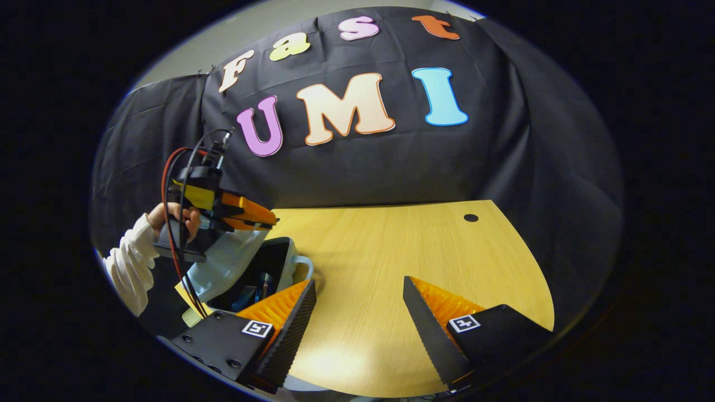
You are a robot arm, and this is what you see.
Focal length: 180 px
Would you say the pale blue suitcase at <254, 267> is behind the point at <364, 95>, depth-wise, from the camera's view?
No
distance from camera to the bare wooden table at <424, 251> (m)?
0.478 meters
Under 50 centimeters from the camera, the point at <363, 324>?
Yes
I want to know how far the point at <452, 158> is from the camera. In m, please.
0.639 meters
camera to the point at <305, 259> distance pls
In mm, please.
457 millimeters
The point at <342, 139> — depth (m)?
0.720 meters
